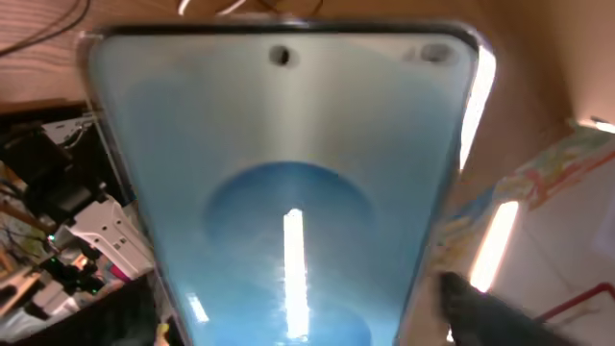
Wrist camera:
Q: Report the point-to-point distance between the spot at pixel x=50, y=178 and the phone at x=287, y=164. Use a full sentence.
A: The Euclidean distance from the spot at pixel x=50, y=178 to the phone at x=287, y=164 measures 0.497 meters.
Q: I want to know how far the phone at x=287, y=164 is from the camera. Use a full sentence.
A: From the lens, the phone at x=287, y=164 is about 0.076 meters away.
Q: distance the spot at pixel x=251, y=234 and the spot at pixel x=59, y=168
Use a full sentence.
A: distance from the spot at pixel x=251, y=234 to the spot at pixel x=59, y=168 is roughly 0.483 meters
Q: Between the spot at pixel x=582, y=247 and the spot at pixel x=367, y=231, how far is it? Use a full sentence.
A: Measured point to point, the spot at pixel x=367, y=231 and the spot at pixel x=582, y=247 are 2.671 meters apart.
Q: need distance the spot at pixel x=553, y=194 to the spot at pixel x=600, y=304
Use a full sentence.
A: In the real scene, the spot at pixel x=553, y=194 and the spot at pixel x=600, y=304 are separated by 0.734 meters, point to point.
